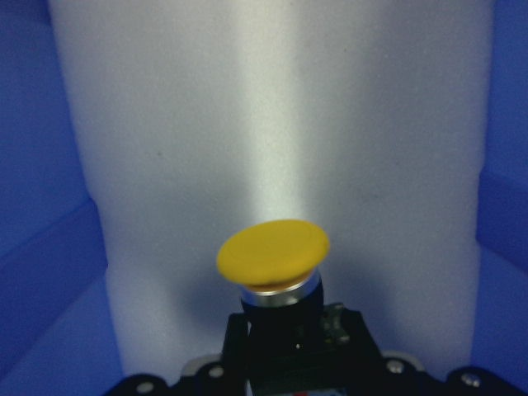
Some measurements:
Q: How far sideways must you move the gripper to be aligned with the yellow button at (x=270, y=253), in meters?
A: 0.010 meters to the left
